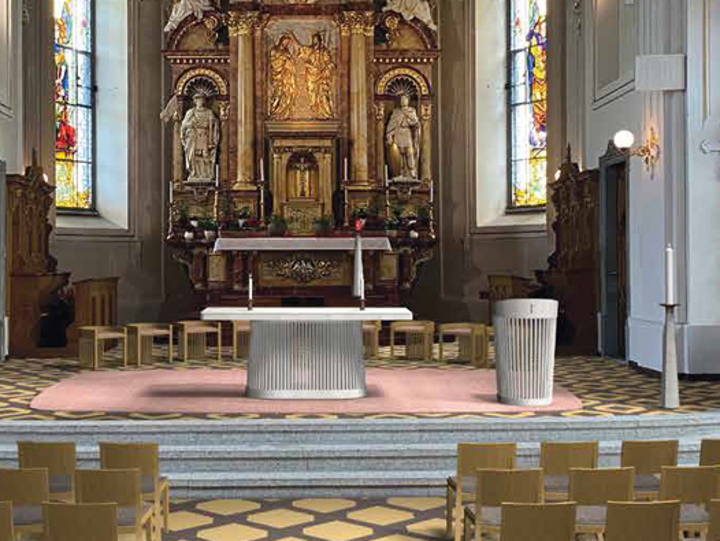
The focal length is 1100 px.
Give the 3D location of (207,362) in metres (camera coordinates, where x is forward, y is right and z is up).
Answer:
(13.80, -1.92, -1.15)

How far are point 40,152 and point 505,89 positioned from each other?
796 cm

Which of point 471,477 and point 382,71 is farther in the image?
point 382,71

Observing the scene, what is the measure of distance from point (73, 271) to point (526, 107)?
811 cm

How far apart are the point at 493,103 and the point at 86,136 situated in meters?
7.07

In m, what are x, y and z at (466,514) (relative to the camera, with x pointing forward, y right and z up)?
(5.93, 0.56, -1.29)

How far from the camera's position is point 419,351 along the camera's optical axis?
14725mm

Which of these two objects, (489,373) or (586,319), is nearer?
(489,373)

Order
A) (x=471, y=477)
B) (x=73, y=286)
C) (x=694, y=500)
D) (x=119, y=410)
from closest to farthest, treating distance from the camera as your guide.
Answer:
(x=694, y=500) < (x=471, y=477) < (x=119, y=410) < (x=73, y=286)

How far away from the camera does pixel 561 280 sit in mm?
15330

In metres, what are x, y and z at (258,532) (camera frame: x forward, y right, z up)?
(6.94, -0.64, -1.64)

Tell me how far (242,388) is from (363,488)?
10.6ft

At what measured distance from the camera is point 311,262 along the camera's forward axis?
1739 cm

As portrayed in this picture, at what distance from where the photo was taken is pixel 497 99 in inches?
759

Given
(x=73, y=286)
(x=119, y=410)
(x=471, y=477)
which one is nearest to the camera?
(x=471, y=477)

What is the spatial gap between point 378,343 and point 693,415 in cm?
699

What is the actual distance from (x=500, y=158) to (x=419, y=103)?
177 cm

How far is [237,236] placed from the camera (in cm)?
1728

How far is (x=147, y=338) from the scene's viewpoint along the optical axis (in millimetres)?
13586

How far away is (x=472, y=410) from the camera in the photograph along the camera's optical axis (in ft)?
30.8

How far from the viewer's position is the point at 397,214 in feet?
59.6

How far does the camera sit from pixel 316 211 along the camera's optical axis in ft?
59.7

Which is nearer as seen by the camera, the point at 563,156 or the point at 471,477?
the point at 471,477
